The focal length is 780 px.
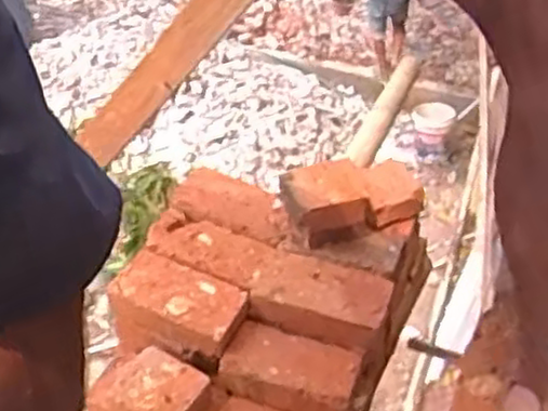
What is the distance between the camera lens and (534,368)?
10.14 inches

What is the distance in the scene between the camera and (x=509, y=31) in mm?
274

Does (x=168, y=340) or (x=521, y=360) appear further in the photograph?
(x=168, y=340)

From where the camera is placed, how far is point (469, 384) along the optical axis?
0.278 metres

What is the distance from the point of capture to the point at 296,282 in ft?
3.113

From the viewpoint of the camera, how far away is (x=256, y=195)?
1.046 m

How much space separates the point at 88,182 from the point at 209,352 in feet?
1.224

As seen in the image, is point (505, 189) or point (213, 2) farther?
point (213, 2)

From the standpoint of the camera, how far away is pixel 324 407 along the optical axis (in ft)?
2.832

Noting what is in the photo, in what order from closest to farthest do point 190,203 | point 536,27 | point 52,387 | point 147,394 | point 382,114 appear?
point 536,27
point 52,387
point 147,394
point 190,203
point 382,114

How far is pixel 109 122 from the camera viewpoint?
1.060 m

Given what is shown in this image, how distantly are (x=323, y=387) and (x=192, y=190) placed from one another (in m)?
0.321

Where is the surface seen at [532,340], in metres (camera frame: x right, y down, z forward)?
(0.086, 0.045, 0.259)

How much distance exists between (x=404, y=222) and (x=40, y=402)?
1.713 ft

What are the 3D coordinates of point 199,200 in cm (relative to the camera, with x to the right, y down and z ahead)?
(-9.9, -0.7, 104.6)

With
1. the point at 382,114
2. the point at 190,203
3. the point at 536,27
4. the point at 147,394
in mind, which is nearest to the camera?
the point at 536,27

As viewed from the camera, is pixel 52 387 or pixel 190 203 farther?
pixel 190 203

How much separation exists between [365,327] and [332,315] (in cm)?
4.1

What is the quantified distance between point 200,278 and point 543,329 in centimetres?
73.0

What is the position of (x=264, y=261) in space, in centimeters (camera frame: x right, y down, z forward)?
(-1.2, 6.9, 98.1)

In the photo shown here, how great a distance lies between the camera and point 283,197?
39.29 inches

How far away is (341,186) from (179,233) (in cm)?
22.2

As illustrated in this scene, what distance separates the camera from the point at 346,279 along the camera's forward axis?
0.940 metres
